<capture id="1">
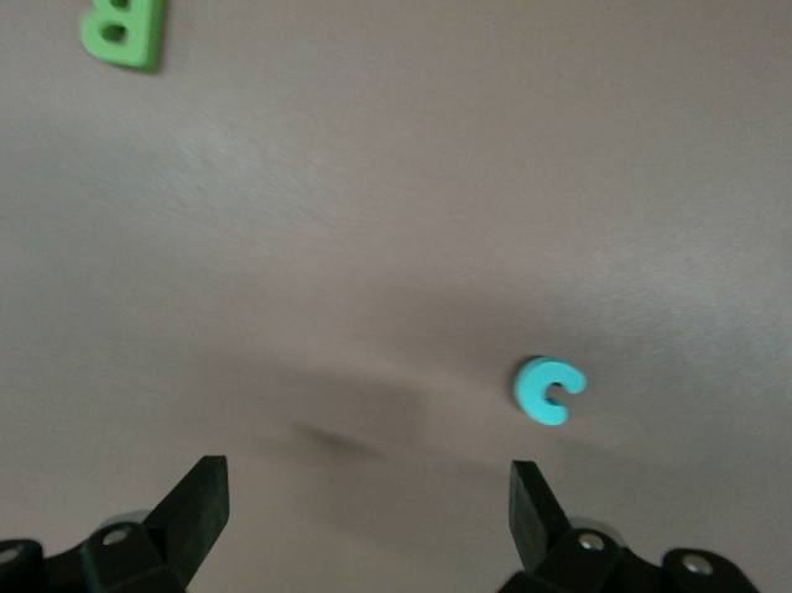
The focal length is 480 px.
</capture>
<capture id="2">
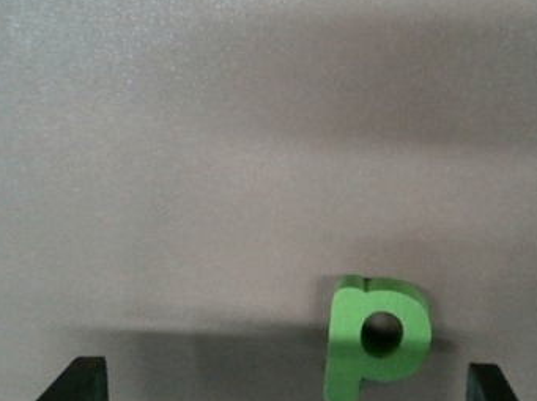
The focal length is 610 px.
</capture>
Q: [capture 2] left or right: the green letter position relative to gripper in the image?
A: Right
